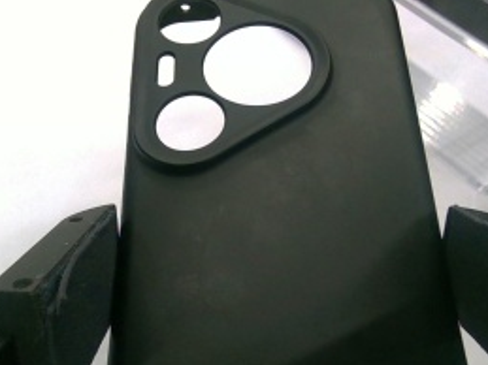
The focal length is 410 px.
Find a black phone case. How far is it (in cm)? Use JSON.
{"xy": [285, 347], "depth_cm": 7.3}
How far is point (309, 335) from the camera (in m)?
0.074
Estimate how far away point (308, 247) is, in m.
0.080
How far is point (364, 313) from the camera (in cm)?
7.5
